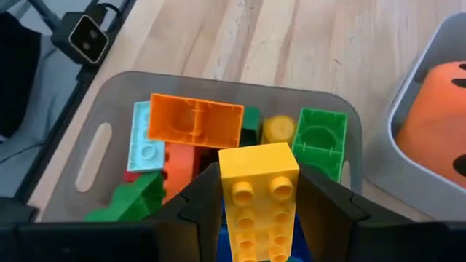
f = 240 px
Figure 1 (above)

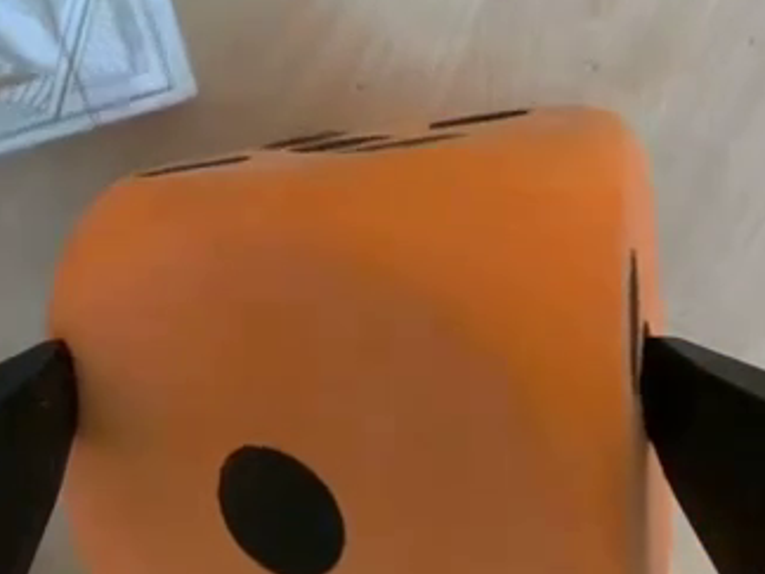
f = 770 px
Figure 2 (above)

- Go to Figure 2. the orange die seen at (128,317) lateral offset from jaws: 1.2 inches left.
